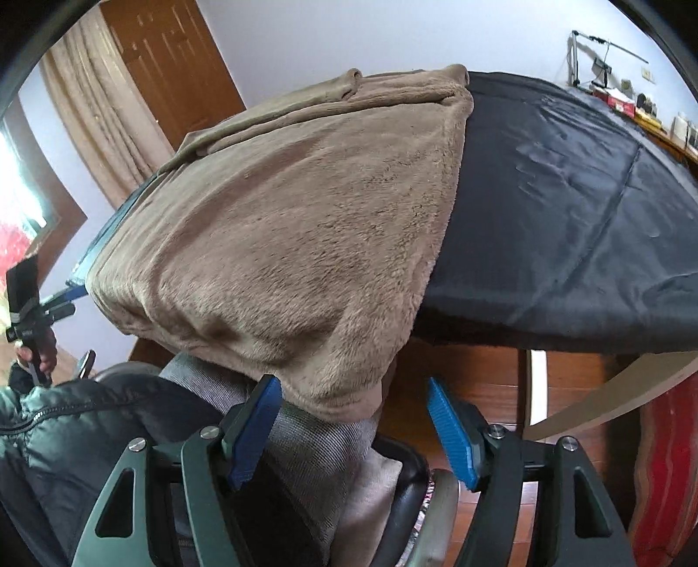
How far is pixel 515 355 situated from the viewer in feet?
2.268

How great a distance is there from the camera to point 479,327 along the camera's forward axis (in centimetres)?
9.3

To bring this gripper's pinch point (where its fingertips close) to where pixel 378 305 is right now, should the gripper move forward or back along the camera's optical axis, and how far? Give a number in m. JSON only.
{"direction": "back", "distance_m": 0.035}

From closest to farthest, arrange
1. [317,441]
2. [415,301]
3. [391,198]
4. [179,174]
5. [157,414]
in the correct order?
[415,301] < [391,198] < [157,414] < [317,441] < [179,174]

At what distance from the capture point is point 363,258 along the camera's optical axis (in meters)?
0.104

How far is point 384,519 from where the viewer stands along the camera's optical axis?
0.233 meters

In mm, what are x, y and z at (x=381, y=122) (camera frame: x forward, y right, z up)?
(191, 24, 156)

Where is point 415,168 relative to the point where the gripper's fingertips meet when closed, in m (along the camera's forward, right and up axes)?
(0.001, 0.033, 0.111)

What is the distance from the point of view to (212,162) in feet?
0.942

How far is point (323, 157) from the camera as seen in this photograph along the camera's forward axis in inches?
6.57

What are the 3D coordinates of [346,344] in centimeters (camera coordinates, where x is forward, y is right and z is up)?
(9.7, -0.3, -1.4)

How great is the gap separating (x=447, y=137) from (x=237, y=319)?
0.172 meters

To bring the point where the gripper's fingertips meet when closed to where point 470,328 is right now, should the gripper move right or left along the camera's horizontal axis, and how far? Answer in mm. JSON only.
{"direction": "right", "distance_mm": 43}

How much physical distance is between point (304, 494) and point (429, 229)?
0.785ft

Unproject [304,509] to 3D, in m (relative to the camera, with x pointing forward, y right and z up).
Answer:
(0.189, -0.044, -0.184)

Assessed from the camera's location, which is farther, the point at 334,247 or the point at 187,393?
the point at 187,393

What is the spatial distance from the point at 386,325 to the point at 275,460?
0.678ft

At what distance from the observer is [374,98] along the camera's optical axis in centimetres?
22.7

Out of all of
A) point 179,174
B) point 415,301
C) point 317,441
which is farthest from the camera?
point 179,174

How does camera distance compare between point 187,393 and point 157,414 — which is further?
point 187,393

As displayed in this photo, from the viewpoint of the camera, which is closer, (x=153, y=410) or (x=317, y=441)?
(x=153, y=410)

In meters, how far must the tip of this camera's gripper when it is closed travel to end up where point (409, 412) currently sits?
0.641

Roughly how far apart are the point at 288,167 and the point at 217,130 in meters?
0.281

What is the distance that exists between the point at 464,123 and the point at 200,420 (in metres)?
0.353

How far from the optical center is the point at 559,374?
59.4 cm

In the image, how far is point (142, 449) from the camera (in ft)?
0.180
